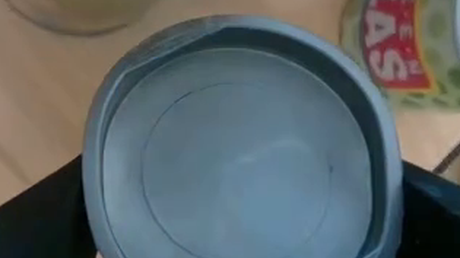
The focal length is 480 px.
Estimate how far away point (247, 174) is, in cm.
9.7
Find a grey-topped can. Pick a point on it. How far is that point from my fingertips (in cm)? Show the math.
Where the fingertips would meet: pixel (239, 170), depth: about 10.9 cm
Grey-topped can: pixel (240, 174), depth: about 9.7 cm
Ahead = object depth - fingertip depth = 9.7 - 10.9 = -1.2 cm
Right of the fingertips: about -0.1 cm
Down from the fingertips: about -0.1 cm
Total distance = sqrt(ahead^2 + right^2 + down^2) = sqrt((-1.2)^2 + (-0.1)^2 + (-0.1)^2) = 1.2 cm
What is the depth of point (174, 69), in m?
0.099
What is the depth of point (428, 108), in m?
0.183
